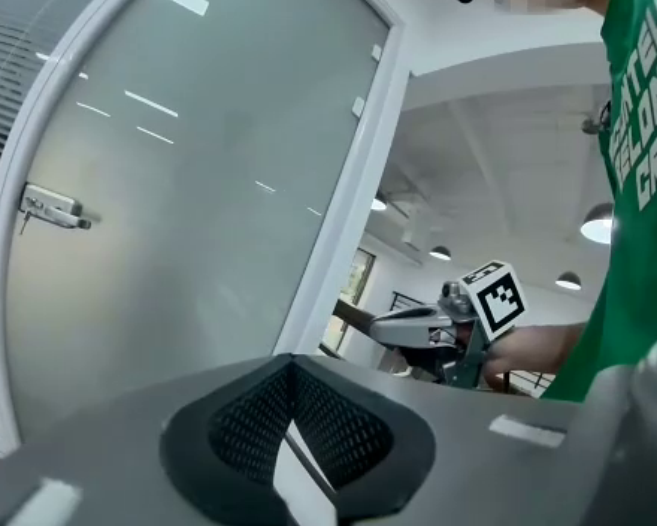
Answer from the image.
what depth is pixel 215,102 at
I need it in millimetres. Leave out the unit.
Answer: 483
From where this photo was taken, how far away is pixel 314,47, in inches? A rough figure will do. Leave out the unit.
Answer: 24
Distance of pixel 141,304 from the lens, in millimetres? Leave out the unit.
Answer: 494
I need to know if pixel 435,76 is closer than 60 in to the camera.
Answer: yes
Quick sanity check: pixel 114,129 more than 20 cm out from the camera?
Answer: yes
